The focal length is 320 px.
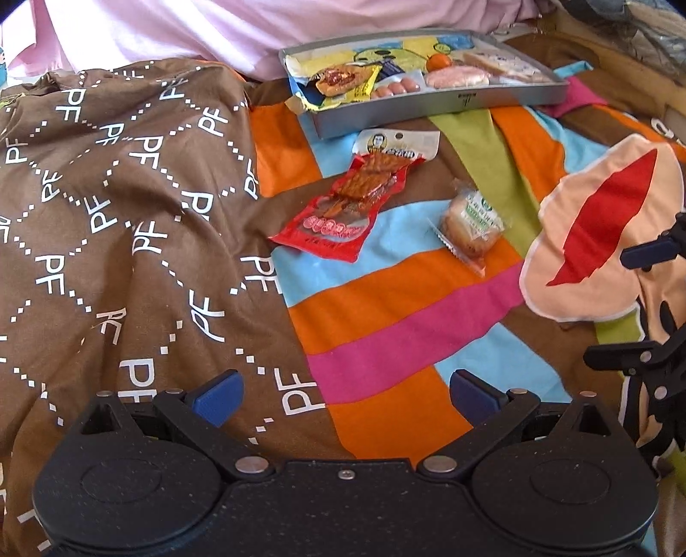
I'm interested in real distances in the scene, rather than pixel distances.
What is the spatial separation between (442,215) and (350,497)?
0.235 metres

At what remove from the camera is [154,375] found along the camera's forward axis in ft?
0.493

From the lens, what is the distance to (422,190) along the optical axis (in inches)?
10.31

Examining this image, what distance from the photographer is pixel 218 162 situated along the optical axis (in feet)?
0.772

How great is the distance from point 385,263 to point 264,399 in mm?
131

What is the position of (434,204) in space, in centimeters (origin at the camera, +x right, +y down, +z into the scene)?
(7.5, -7.7, 25.5)

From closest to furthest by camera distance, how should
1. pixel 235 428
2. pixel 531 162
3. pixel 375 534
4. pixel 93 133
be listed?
pixel 375 534, pixel 235 428, pixel 93 133, pixel 531 162

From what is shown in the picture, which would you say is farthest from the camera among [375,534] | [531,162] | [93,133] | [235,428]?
[531,162]

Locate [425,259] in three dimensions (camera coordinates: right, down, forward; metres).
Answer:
(0.060, -0.028, 0.238)

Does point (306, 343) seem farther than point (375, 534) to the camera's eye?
Yes

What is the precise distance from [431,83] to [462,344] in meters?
0.289

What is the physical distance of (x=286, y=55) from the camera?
1.253 feet

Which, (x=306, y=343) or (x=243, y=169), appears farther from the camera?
(x=243, y=169)

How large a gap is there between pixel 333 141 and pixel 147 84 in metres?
0.198

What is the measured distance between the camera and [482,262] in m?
0.241

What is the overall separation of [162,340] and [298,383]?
0.082 metres

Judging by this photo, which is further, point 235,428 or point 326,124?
point 326,124

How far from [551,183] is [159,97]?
1.305 ft

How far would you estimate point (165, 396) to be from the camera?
0.088 meters

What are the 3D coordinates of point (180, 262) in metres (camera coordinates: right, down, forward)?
(-0.109, -0.022, 0.190)

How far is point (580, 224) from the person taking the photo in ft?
0.807

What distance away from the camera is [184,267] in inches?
7.51

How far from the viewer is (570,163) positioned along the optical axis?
0.277 metres
